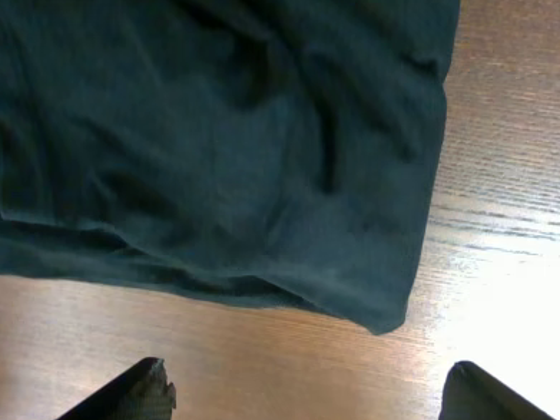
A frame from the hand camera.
Along the tool's up/down axis, how far is the black garment near (158, 129) from the gripper's pointing line? No need to be exact.
19 millimeters up
How far must I translate sideways so my jaws align with the black garment near (158, 129)? No need to be exact.
67 millimeters to the left
How far forward must the end effector still travel before its fingertips come level with the black garment near (158, 129)? No need to be exact.
133 millimeters
